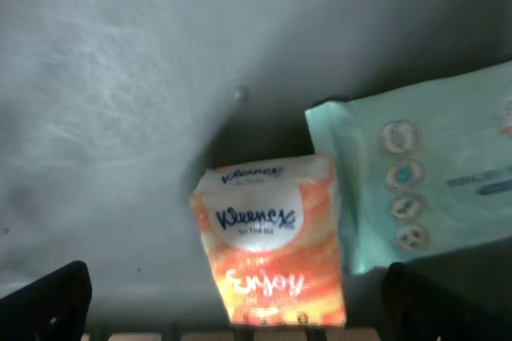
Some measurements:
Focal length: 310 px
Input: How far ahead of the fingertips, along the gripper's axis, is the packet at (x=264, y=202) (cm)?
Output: 2.5 centimetres
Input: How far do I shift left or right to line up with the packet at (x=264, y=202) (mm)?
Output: right 12 millimetres
